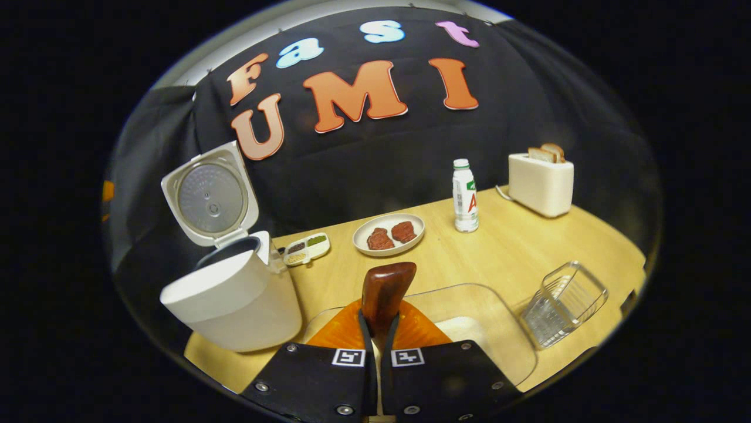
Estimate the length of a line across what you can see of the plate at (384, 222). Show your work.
Actual size ≈ 20.3 cm
Edge pixels: (354, 244), (424, 226)
Size in pixels = √((424 − 354)² + (244 − 226)²) = 72 px
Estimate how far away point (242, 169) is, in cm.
32.5
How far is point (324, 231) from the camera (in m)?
0.69
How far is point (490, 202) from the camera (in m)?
0.56
